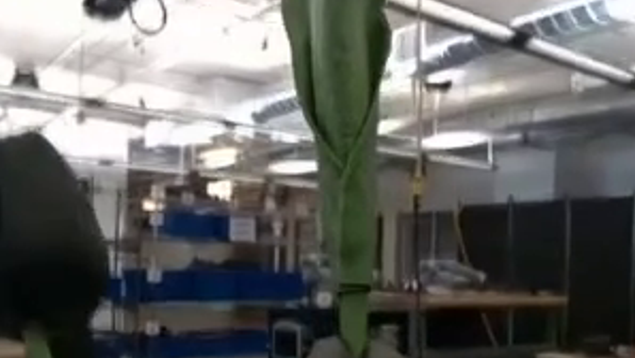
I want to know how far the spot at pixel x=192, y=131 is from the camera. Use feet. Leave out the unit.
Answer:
17.6
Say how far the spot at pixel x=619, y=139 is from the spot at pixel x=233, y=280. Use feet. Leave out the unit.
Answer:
10.2
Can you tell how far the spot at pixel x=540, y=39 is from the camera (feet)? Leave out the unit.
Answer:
13.5
